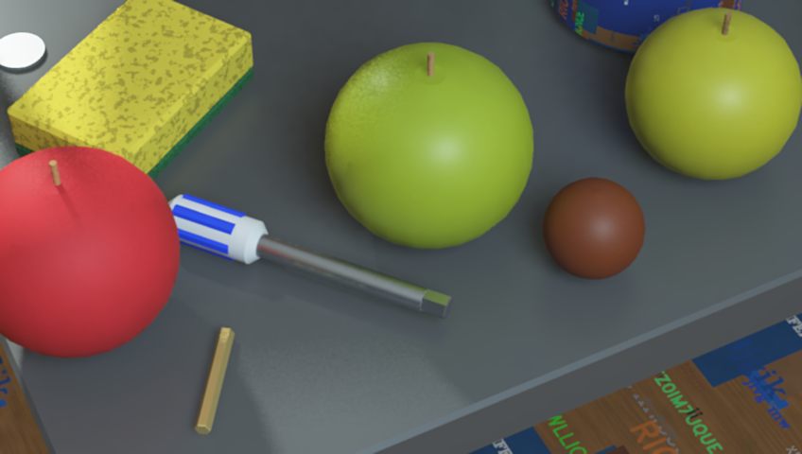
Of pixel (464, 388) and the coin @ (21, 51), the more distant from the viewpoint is the coin @ (21, 51).
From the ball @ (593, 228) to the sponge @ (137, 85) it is 20 centimetres.
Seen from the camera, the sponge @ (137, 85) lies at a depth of 70 centimetres.
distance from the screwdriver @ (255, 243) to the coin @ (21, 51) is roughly 17 centimetres
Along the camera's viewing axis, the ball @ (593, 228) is 63 centimetres out.
